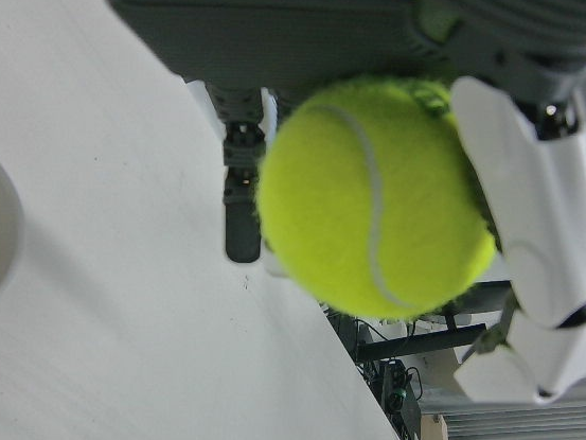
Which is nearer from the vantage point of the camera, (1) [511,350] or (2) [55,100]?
(1) [511,350]

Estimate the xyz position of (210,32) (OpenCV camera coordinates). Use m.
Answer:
(-0.015, -0.034, 0.088)

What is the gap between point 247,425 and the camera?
1.809 ft

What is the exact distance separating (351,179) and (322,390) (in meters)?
0.710

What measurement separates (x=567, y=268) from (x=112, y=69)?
449 mm

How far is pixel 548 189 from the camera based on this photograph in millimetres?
79

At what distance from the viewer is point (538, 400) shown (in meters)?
0.103

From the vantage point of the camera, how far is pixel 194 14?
0.084 meters

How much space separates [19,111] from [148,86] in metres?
0.158

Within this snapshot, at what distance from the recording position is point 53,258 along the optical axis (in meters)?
0.361

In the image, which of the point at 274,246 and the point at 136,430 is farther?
the point at 136,430

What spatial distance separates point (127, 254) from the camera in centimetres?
42.8

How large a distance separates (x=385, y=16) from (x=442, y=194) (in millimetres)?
39

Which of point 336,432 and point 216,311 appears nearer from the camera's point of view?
point 216,311

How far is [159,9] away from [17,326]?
308mm

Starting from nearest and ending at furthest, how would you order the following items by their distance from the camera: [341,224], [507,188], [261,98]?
[507,188]
[341,224]
[261,98]

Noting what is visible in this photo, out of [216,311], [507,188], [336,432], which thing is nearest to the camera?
[507,188]

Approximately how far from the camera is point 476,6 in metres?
0.064

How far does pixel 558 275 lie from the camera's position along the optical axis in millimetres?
83

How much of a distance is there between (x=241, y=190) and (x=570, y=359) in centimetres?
13.4

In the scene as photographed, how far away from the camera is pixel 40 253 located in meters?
0.351

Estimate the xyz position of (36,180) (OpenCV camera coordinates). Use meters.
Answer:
(-0.185, -0.028, 0.359)

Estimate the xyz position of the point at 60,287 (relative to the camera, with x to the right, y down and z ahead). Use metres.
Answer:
(-0.169, 0.050, 0.362)
